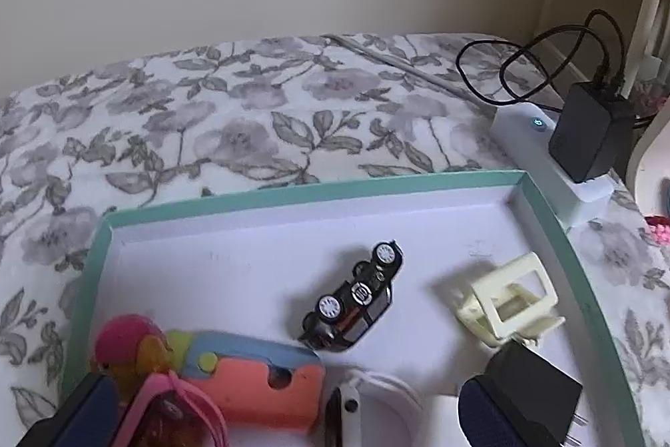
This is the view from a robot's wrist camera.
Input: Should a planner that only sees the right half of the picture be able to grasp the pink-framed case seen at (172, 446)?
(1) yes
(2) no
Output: (2) no
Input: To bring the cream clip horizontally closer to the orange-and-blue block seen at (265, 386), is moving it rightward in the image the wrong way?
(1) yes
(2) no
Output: (1) yes
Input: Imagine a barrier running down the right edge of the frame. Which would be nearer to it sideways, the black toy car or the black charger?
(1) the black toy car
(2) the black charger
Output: (2) the black charger
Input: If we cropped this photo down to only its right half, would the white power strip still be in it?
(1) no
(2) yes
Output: (2) yes
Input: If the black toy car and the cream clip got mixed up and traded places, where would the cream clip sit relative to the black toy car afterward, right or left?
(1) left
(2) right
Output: (1) left
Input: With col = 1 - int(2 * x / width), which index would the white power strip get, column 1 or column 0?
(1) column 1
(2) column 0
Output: (2) column 0
